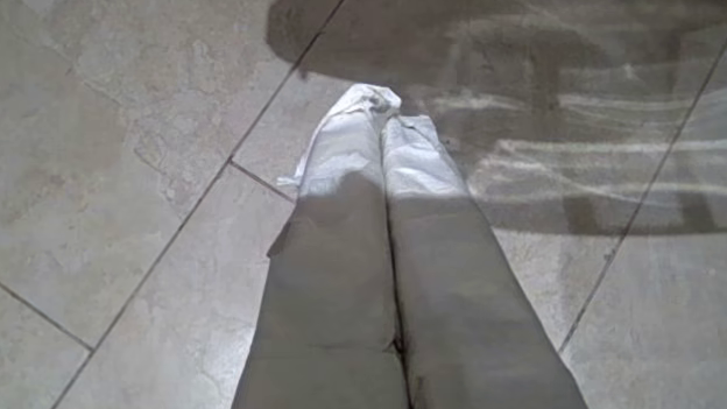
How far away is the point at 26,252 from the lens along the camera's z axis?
0.662 m

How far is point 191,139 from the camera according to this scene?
2.286 ft

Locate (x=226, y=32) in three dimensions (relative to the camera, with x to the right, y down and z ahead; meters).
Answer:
(-0.134, -0.169, 0.726)

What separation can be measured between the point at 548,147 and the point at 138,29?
1.337ft

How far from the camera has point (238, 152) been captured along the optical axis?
0.697 m

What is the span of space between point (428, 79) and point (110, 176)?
0.311m

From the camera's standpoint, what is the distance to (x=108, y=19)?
72.4 centimetres

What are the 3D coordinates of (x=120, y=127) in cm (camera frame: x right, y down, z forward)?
(-22.8, -7.3, 69.7)

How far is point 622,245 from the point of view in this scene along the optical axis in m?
0.694

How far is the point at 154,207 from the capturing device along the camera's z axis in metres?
0.679

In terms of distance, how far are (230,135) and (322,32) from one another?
13.7 centimetres

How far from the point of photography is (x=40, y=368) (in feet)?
2.096

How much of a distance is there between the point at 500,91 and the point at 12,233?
0.469 metres

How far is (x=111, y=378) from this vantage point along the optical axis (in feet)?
2.102

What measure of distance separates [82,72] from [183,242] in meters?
0.197

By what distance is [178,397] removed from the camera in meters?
0.639

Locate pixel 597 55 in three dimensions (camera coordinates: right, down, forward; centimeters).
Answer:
(22.3, -14.4, 74.0)

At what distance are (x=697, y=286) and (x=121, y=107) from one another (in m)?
0.545
